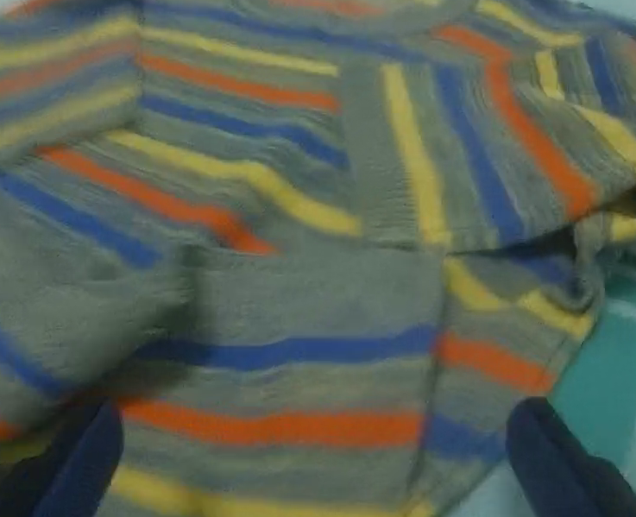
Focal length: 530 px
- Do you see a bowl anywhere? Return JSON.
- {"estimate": false}
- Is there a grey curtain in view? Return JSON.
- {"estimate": false}
- Can the camera see the sweater right now? Return JSON.
- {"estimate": true}
